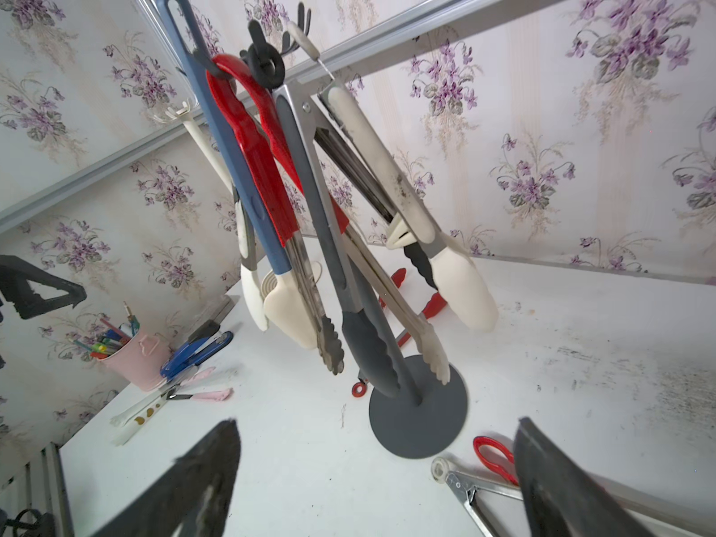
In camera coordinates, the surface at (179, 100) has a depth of 79.6 cm.
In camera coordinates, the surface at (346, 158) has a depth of 21.0 cm.
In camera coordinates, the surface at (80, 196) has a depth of 69.0 cm.
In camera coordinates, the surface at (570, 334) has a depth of 40.4 cm.
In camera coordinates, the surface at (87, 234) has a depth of 70.6 cm.
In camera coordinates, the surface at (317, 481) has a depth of 40.0 cm.
